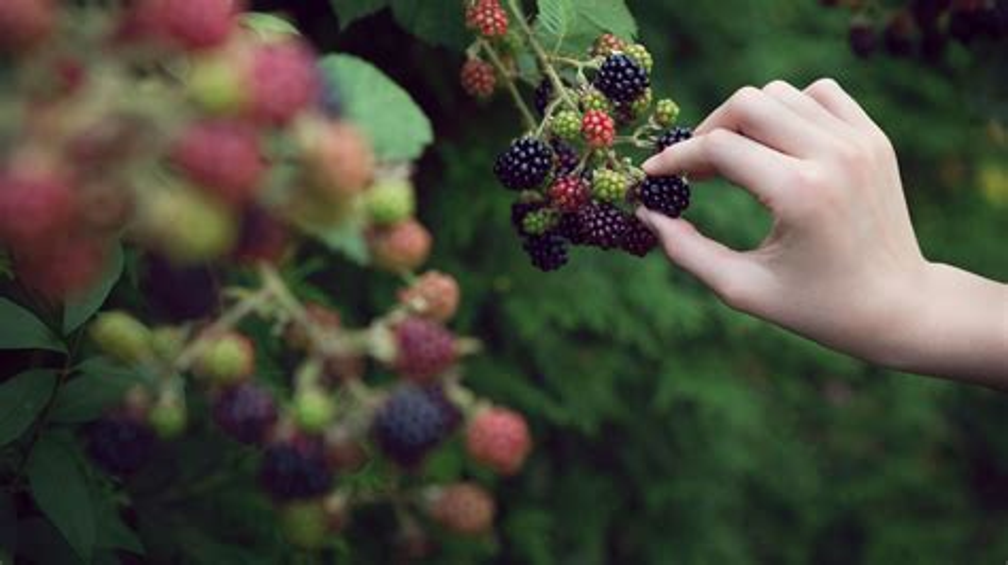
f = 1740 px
Ranking the blackberry at (413, 423) and the berry cluster at (581, 145) by depth, the farther comes out as the berry cluster.
The pink berry at (222, 158) sits 410 mm from the camera.
Seen from the camera, the surface at (417, 313) lies at a depth of 484 mm.
As the crow flies, the blackberry at (413, 423) to the berry cluster at (581, 145) is 180 mm.
Behind the surface at (69, 137), at a greater camera distance, sits the surface at (32, 438), by 203 mm.
Comparing the surface at (866, 275) with the green leaf at (379, 109), the nearer to the camera is the green leaf at (379, 109).
The direct distance between the green leaf at (379, 109) and the pink berry at (222, 158) works out to 70 mm.
